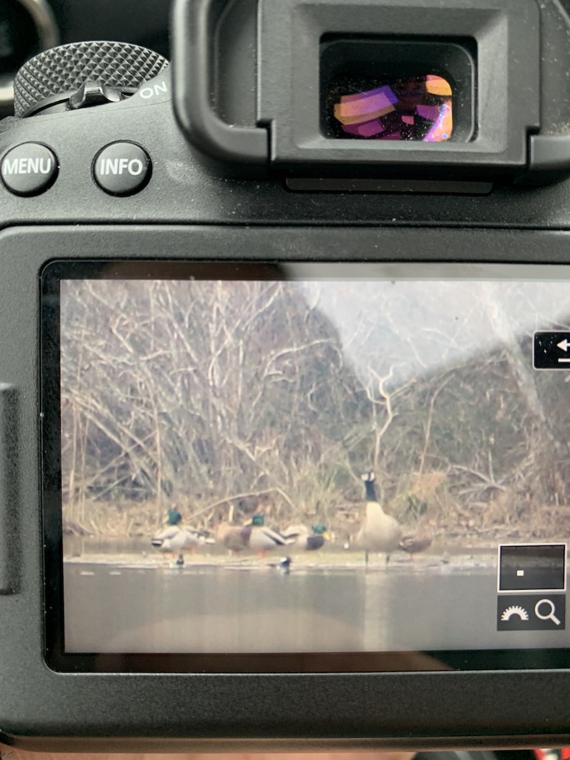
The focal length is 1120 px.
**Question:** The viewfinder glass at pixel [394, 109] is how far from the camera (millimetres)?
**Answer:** 133 millimetres

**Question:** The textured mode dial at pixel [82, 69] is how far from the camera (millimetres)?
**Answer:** 143 millimetres

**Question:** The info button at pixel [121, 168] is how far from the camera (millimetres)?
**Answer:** 135 millimetres

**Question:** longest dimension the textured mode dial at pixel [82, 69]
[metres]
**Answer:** 0.019 metres

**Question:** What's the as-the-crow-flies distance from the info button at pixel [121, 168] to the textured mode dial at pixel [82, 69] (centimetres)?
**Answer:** 1.7 centimetres

